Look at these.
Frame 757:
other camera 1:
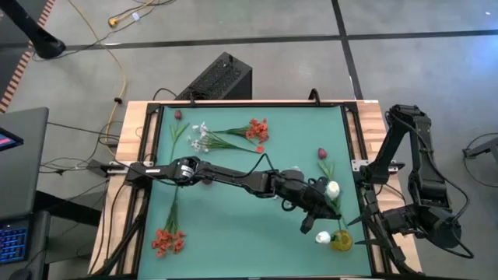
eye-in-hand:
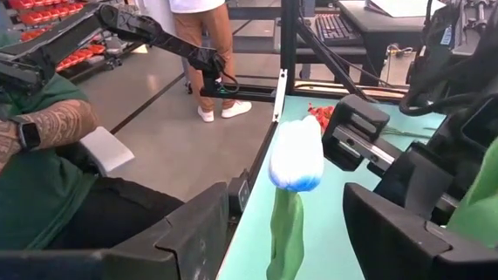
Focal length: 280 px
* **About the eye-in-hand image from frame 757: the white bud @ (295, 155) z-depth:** 14 cm
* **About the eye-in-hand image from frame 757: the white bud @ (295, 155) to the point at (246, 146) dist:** 202 cm
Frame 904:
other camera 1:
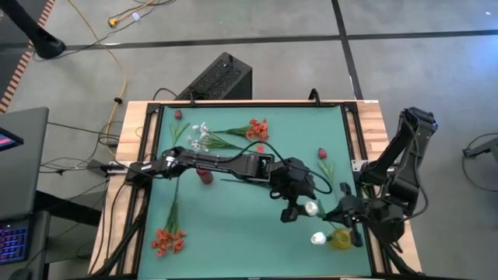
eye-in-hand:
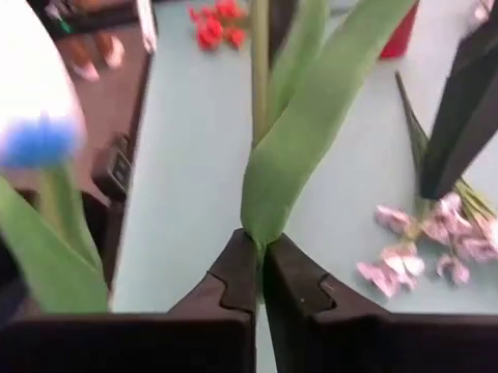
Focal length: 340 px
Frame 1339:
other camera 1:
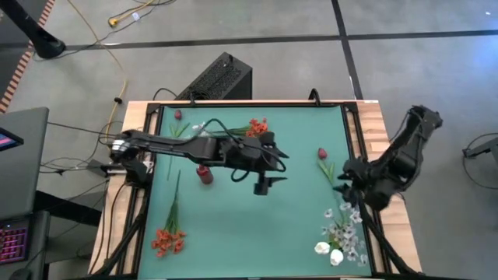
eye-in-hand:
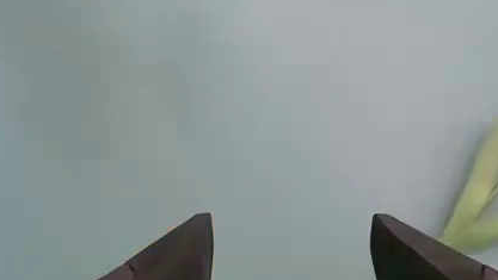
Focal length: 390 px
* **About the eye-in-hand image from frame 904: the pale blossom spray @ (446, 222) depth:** 31 cm
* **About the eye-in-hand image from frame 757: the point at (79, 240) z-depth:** 74 cm
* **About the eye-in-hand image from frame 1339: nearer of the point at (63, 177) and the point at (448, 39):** the point at (448, 39)
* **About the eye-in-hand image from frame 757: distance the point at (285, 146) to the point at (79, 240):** 80 cm
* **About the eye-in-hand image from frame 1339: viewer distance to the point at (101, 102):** 35 cm
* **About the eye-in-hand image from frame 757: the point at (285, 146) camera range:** 14 cm
